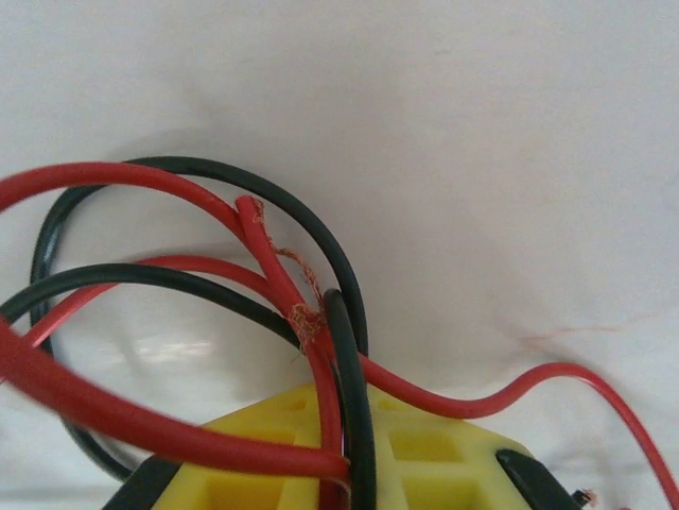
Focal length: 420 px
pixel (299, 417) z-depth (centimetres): 8
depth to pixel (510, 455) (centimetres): 6
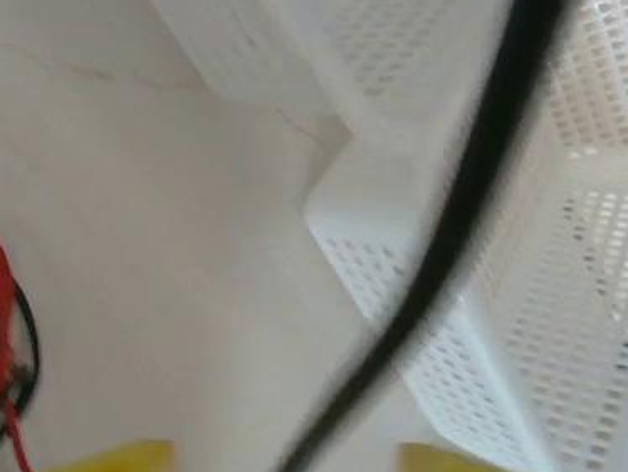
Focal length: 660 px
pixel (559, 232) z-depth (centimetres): 53
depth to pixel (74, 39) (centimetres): 26
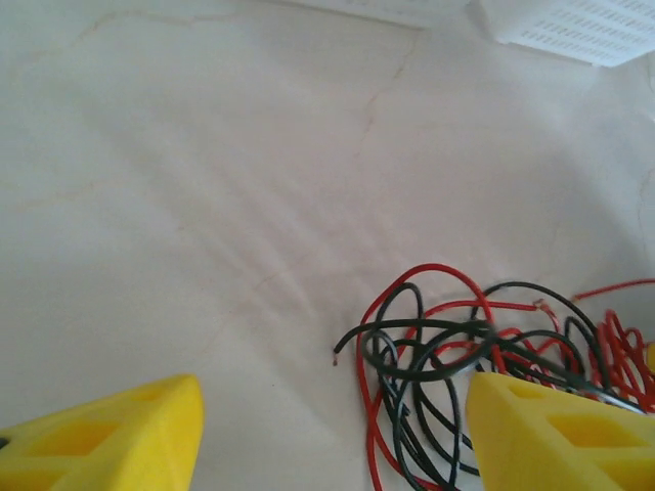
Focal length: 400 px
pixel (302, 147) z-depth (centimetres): 23
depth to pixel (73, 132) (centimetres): 18
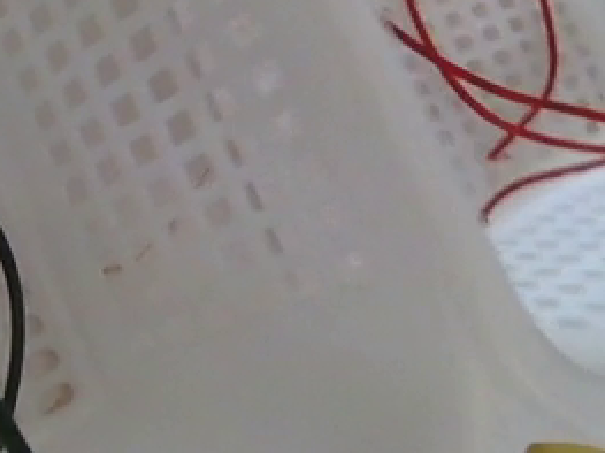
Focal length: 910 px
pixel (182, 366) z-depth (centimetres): 22
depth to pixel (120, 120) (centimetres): 21
